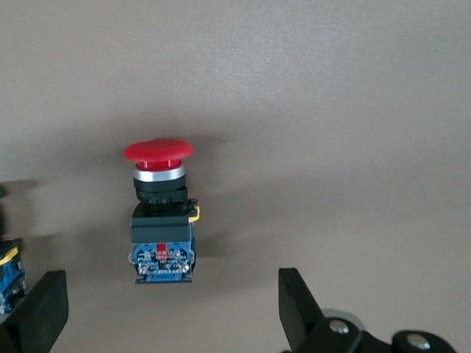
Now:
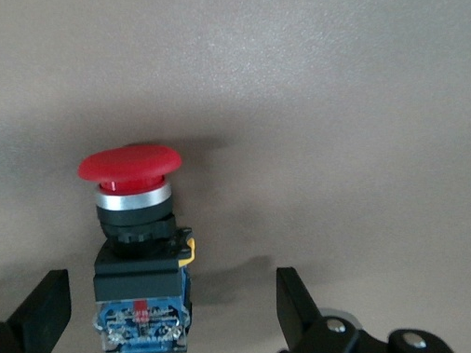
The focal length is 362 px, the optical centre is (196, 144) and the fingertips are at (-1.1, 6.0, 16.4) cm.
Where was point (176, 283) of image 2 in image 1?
[186, 233]
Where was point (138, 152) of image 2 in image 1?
[163, 143]
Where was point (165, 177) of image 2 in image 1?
[181, 161]
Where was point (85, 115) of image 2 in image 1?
[125, 117]
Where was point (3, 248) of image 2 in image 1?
[62, 209]
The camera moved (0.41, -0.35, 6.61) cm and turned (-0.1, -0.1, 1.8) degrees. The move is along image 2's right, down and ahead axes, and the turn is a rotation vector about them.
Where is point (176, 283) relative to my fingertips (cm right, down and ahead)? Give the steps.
Match in image 1: (186, 233)
Lens distortion: small
With the camera's turn undone = (186, 233) rotated by (0.1, 0.1, -1.8) degrees = (189, 233)
Disparity in y = 233 − 283 = -50 px
Pixels from centre = 233 − 144 = 89 px
Depth = (focal length × move down − pixels from centre × move ahead) / disparity = (362 × (-0.35) − 89 × 6.61) / (-50) = (-126.7 − 588.29) / (-50) = -714.99 / (-50) = 14.3 cm
Right of the camera = (x − centre x) × depth / focal length = (176 − 196) × 14.3 / 362 = -0.8 cm
Down from the camera = (y − centre y) × depth / focal length = (283 − 144) × 14.3 / 362 = 5.5 cm
Offset = (right, down, depth) − fingertips = (-0.8, 5.5, 14.3) − (-1.1, 6.0, 16.4) = (0.3, -0.5, -2.1) cm
Between the fingers? yes
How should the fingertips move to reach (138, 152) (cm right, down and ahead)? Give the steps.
Match in image 1: (163, 143)
Lens distortion: small
With the camera's turn undone = (163, 143) rotated by (0.1, 0.1, -1.8) degrees = (164, 143)
Disparity in x = 164 − 138 = 26 px
Pixels from centre = 164 − 196 = -32 px
Depth = (focal length × move right − pixels from centre × move ahead) / disparity = (362 × 0.41 − (-32) × 6.61) / 26 = (148.42 − (-211.52)) / 26 = 359.94 / 26 = 13.8 cm
Right of the camera = (x − centre x) × depth / focal length = (138 − 196) × 13.8 / 362 = -2.2 cm
Down from the camera = (y − centre y) × depth / focal length = (152 − 144) × 13.8 / 362 = 0.3 cm
Offset = (right, down, depth) − fingertips = (-2.2, 0.3, 13.8) − (-1.1, 6.0, 16.4) = (-1.1, -5.7, -2.6) cm
Between the fingers? no
